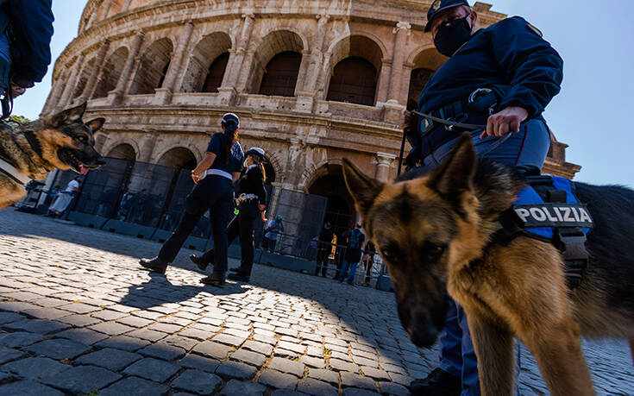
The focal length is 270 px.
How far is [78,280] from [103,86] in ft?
70.6

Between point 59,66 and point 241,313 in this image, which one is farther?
point 59,66

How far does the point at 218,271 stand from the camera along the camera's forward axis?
3.72 meters

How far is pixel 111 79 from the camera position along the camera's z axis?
18.8m

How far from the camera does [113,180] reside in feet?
35.1

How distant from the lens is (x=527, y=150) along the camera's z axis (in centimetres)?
144

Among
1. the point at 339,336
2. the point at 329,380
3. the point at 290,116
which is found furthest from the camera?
the point at 290,116

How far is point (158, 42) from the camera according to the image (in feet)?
55.8

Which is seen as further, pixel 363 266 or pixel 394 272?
pixel 363 266

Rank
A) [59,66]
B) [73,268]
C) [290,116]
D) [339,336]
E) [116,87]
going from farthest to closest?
[59,66], [116,87], [290,116], [73,268], [339,336]

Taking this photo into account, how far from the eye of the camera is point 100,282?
2.81m

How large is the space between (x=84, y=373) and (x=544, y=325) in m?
1.91

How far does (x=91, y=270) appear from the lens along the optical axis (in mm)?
3273

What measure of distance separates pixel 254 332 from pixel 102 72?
23423 mm

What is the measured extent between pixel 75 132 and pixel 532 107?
4462mm

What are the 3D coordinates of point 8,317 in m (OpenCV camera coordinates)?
(-1.84, 0.71, 1.61)

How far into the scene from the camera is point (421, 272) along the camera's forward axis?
110 centimetres

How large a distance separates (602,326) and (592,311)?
10 centimetres

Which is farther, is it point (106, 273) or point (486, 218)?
point (106, 273)

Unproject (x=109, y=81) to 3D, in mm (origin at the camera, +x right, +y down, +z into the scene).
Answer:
(-14336, -8031, 18719)

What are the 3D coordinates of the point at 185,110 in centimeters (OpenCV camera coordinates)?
(-687, -454, 1413)

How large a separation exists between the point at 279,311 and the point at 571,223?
274 cm

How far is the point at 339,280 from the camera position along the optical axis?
8.95m
